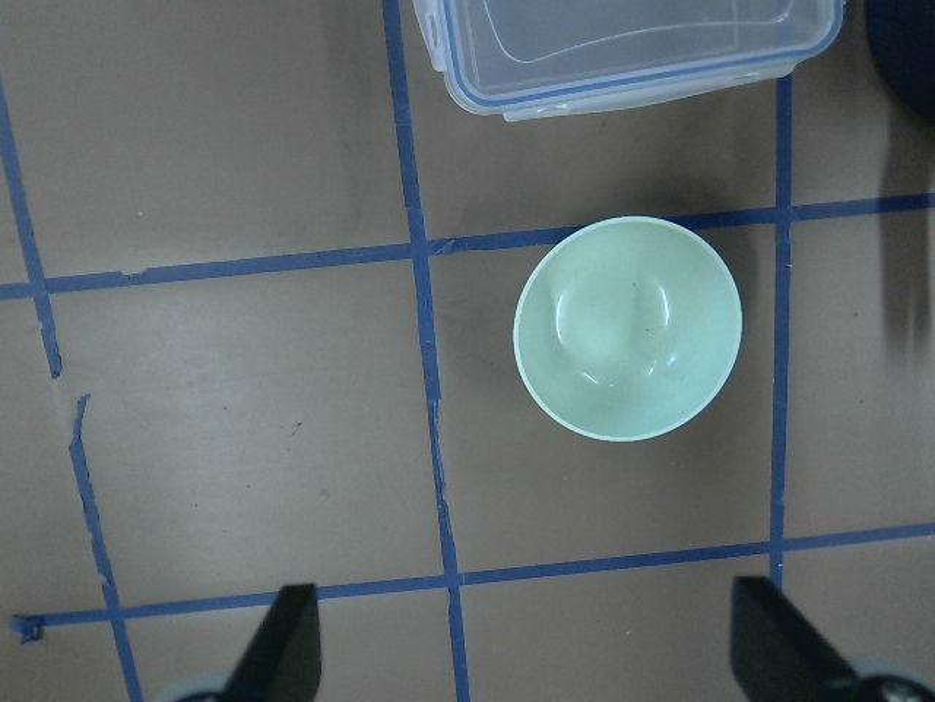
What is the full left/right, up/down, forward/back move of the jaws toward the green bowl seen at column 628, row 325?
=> 9.3 centimeters to the right; 4.2 centimeters up; 30.0 centimeters forward
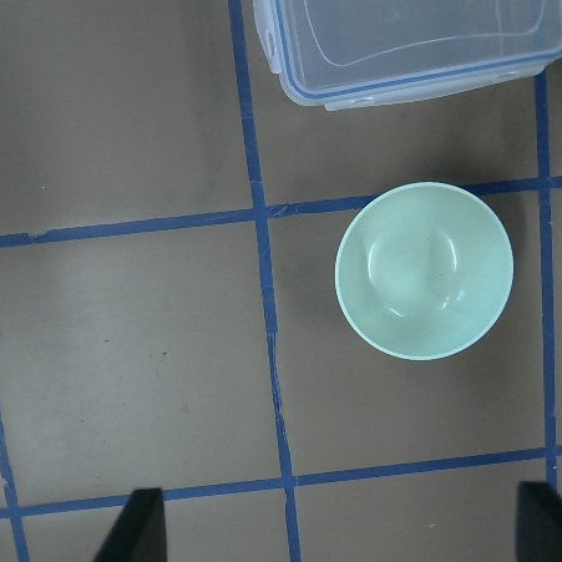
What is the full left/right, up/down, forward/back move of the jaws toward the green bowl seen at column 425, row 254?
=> 9.7 centimeters to the right; 5.0 centimeters up; 33.4 centimeters forward
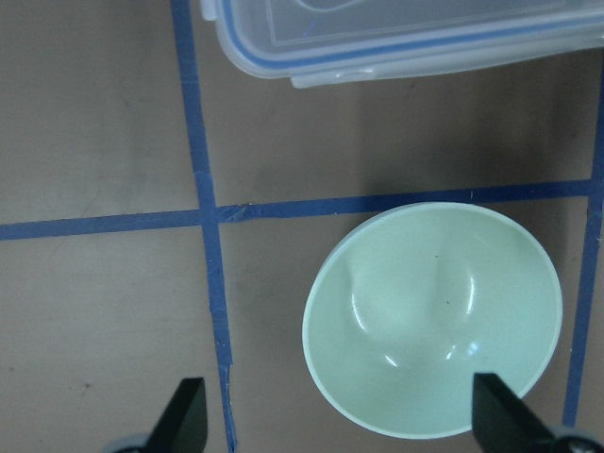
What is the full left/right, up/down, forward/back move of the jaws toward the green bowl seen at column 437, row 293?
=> 7.2 centimeters to the right; 0.2 centimeters up; 11.9 centimeters forward
